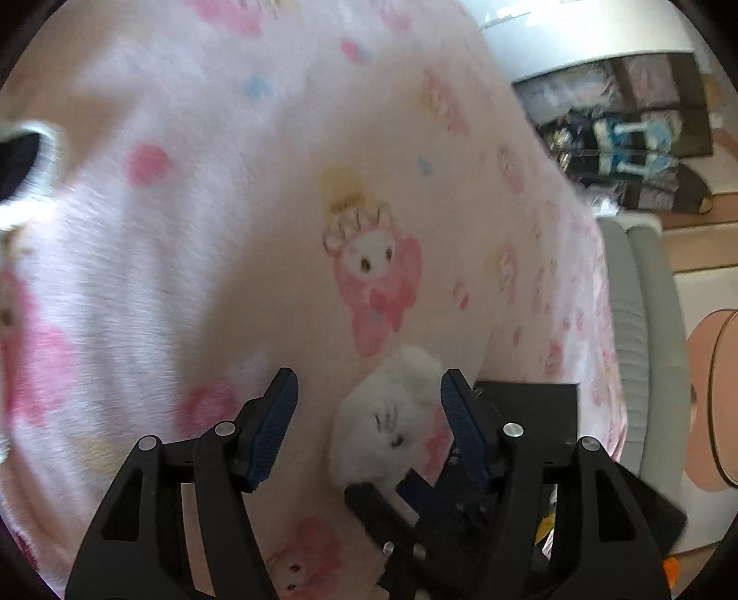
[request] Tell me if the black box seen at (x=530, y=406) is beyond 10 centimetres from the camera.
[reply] yep
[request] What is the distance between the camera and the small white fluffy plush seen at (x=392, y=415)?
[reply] 15.9 centimetres
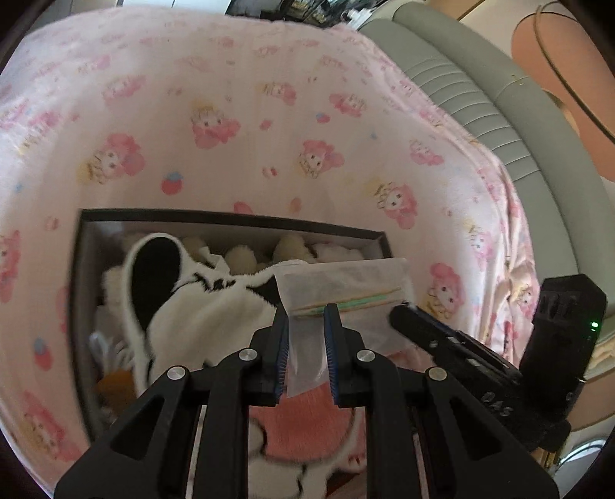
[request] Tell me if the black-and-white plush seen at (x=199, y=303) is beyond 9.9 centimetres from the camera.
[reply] yep
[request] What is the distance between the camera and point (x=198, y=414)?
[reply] 6.1 centimetres
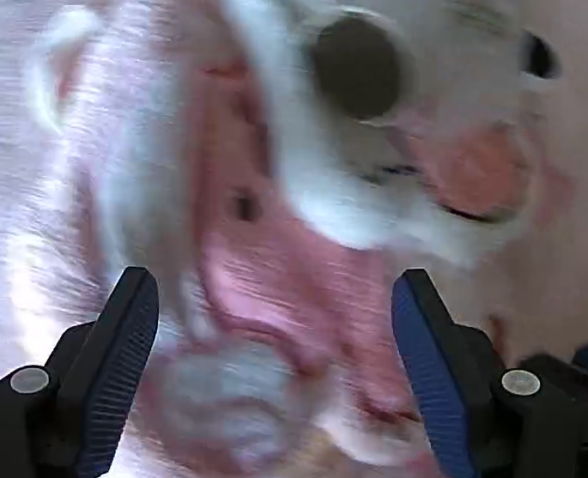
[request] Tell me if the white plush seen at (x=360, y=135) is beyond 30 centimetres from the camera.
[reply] nope
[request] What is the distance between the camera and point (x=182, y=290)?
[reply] 13.7 centimetres
